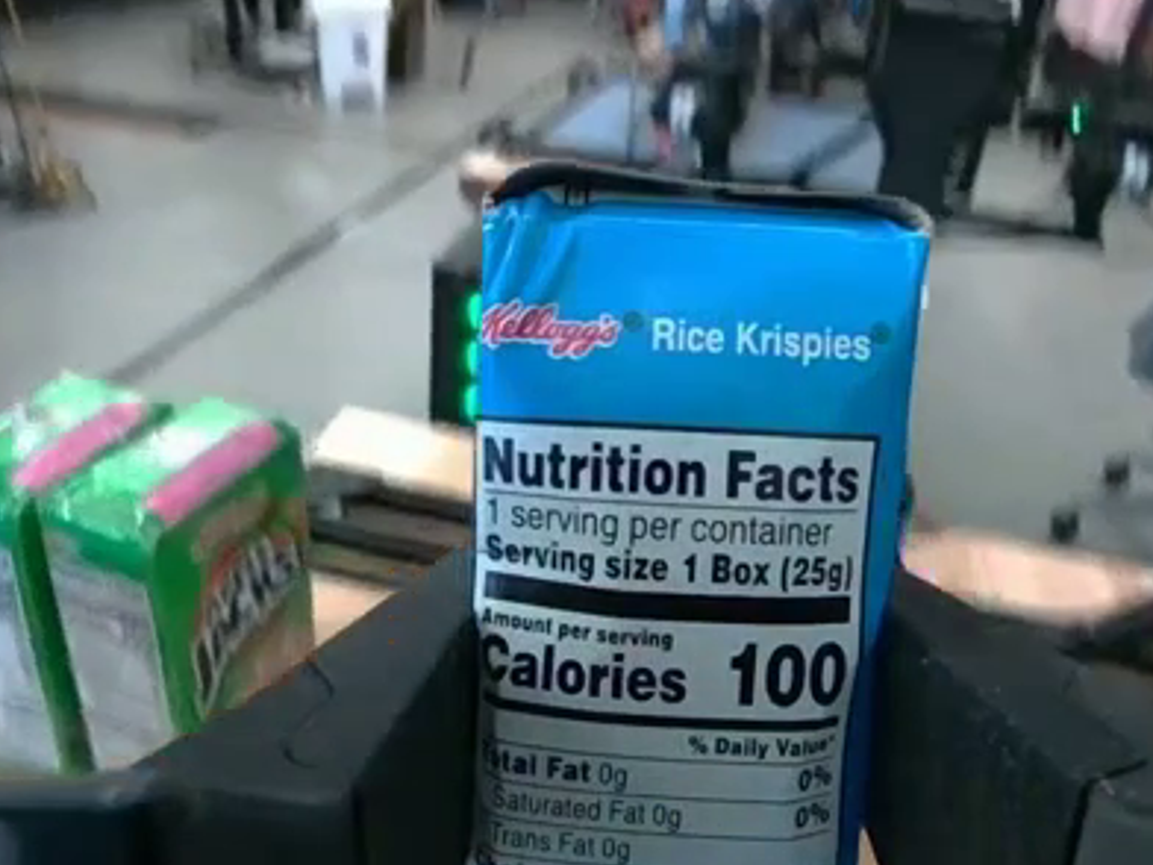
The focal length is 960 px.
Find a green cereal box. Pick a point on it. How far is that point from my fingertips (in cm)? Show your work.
Where the fingertips would meet: pixel (670, 589), depth ≈ 11.0 cm
Green cereal box: pixel (180, 519), depth ≈ 26.8 cm
Forward = object depth − fingertip depth = 26.8 − 11.0 = 15.8 cm
Right of the fingertips ≈ -12.3 cm
Down from the fingertips ≈ 0.8 cm
Straight-line distance = √(forward² + right² + down²) = √(15.8² + (-12.3)² + 0.8²) = 20.0 cm
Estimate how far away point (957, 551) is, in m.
0.755
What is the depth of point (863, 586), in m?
0.083
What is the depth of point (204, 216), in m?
3.740
